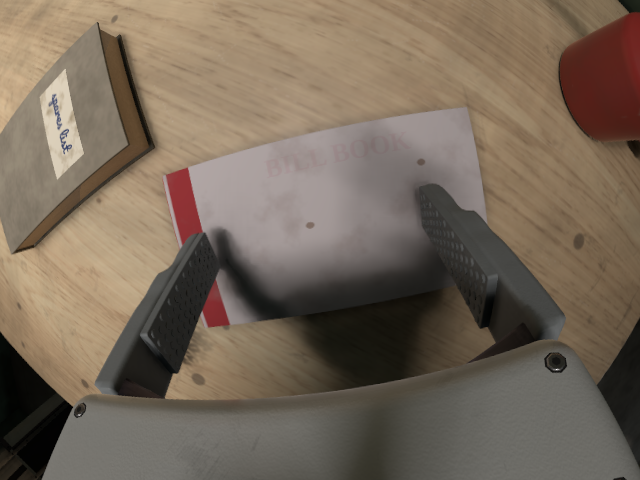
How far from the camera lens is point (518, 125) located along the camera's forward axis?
0.515 feet

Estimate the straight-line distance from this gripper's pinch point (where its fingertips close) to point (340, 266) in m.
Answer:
0.032

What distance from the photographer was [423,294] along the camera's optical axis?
183mm

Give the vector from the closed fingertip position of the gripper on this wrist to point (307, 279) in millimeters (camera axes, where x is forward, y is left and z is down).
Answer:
(23, 3, 27)

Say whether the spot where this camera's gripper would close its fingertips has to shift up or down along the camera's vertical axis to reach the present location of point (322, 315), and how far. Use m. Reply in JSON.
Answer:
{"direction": "down", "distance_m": 0.053}

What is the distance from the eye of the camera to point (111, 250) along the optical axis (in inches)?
7.68

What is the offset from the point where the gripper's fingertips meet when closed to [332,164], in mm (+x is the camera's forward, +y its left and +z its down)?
(10, -10, -34)

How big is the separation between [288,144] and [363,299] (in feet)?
0.308

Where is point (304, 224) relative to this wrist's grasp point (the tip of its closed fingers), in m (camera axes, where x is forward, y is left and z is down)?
(0.017, 0.005, -0.003)

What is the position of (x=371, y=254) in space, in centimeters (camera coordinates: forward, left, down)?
(16.4, -2.8, 0.8)

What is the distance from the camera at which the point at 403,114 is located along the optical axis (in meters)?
0.163

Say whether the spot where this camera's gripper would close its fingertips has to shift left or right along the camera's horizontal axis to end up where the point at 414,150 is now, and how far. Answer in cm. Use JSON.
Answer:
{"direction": "right", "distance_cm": 5.3}

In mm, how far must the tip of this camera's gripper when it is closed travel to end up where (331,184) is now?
28

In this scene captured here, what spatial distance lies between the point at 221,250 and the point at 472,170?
0.148 m

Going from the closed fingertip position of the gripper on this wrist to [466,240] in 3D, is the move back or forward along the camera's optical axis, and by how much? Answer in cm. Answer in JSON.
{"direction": "back", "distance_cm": 5.4}

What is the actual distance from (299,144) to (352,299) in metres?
0.089

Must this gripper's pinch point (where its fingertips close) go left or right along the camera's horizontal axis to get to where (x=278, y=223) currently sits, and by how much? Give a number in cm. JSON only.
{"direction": "left", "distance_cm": 1.9}

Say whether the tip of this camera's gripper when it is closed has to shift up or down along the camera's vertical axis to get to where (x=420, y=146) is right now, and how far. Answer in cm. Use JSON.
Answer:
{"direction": "up", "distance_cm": 4.4}

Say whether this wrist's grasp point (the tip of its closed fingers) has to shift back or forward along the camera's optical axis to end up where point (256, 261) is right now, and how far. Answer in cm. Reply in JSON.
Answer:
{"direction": "forward", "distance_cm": 2.4}

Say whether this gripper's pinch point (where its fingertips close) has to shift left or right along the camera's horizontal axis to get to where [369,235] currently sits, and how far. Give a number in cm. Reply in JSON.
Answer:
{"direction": "right", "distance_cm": 3.0}
